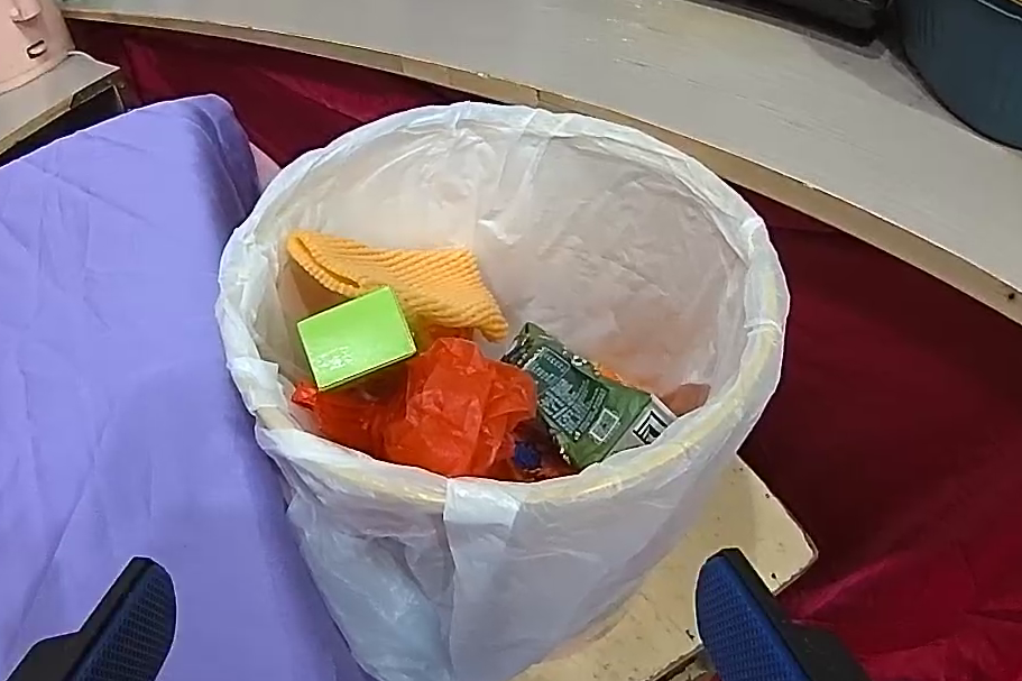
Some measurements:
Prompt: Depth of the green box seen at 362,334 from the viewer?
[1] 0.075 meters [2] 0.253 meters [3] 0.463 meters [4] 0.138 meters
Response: [2] 0.253 meters

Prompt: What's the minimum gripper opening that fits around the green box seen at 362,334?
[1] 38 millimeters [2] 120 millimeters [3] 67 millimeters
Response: [1] 38 millimeters

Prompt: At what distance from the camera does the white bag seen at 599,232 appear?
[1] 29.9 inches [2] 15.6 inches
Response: [2] 15.6 inches

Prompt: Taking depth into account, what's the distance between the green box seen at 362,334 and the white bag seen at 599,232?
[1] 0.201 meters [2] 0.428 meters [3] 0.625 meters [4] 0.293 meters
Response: [1] 0.201 meters

